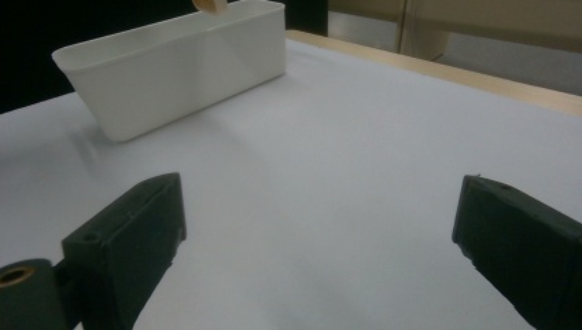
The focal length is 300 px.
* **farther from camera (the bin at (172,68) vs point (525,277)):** The bin at (172,68)
